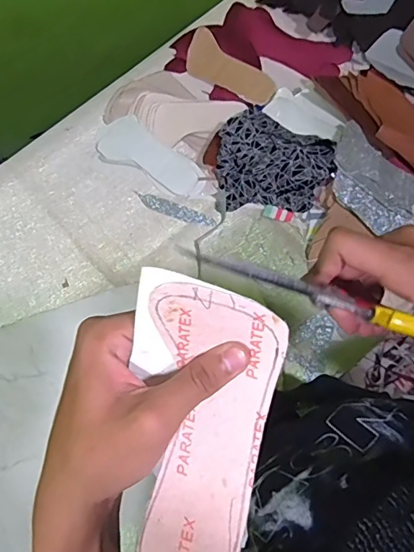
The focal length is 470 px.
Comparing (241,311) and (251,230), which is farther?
(251,230)

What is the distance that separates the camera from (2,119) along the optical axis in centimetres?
137.3

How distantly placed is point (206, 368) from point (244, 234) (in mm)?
523

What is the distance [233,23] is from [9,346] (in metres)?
0.67

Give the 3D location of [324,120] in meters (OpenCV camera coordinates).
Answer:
(0.189, -0.250, 0.757)

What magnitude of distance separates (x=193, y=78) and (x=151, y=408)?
0.70m

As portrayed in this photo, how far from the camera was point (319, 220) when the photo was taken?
2.449 feet

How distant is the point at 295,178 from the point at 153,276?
1.780 ft

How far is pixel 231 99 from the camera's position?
77.7 centimetres

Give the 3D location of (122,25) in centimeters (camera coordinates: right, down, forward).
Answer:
(-22.4, -66.1, 120.9)

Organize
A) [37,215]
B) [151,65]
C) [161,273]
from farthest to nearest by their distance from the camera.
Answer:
[151,65] → [37,215] → [161,273]

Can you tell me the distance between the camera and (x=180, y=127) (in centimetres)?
76.2

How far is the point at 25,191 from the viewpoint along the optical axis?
0.73 meters

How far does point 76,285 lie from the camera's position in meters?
0.71

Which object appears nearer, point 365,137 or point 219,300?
point 219,300

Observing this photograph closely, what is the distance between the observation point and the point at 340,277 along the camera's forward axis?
30.4 centimetres

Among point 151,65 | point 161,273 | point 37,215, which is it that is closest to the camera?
point 161,273

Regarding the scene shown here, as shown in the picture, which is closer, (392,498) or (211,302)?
(211,302)

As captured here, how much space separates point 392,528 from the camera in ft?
0.88

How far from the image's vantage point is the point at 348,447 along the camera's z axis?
1.201 feet

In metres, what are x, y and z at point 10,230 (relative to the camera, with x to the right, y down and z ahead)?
(-0.310, -0.071, 0.720)

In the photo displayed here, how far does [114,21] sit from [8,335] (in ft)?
2.98

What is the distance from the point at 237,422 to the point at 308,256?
51.8 centimetres
